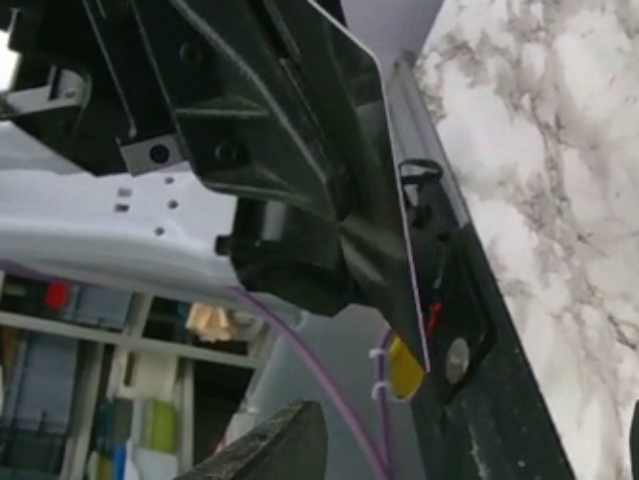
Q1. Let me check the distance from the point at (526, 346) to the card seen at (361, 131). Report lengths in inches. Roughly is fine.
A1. 11 inches

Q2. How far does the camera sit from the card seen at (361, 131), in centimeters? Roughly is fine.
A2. 21 centimeters

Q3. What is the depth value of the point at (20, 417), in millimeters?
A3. 2543 millimeters

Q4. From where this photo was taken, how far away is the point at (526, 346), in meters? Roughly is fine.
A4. 0.46 meters

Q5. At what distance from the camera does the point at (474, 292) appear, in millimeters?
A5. 531 millimeters

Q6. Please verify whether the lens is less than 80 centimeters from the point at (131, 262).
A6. Yes

